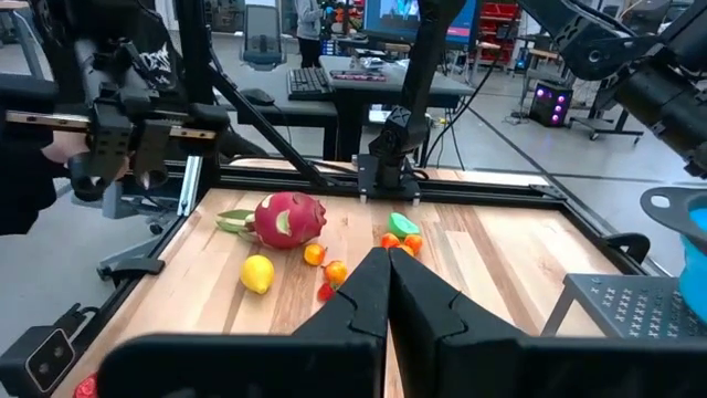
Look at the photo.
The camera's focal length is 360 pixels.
<question>Depth to the spot at pixel (263, 161), please. (Unit: mm) Leave out the unit.</question>
<answer>827</answer>
<question>What is the distance between the camera and the spot at pixel (524, 115) (mm)? Leave out the unit.</question>
<answer>4995</answer>
<question>Say the depth of the spot at pixel (278, 272). (Unit: mm) Leave out the unit.</question>
<answer>513</answer>
<question>In terms of distance to the camera, which is greater: the spot at pixel (93, 378) or the spot at pixel (551, 245)?</question>
<answer>spot at pixel (551, 245)</answer>
<question>Which is the more faraway one, the spot at pixel (402, 253) or the spot at pixel (173, 286)?</question>
<answer>spot at pixel (173, 286)</answer>
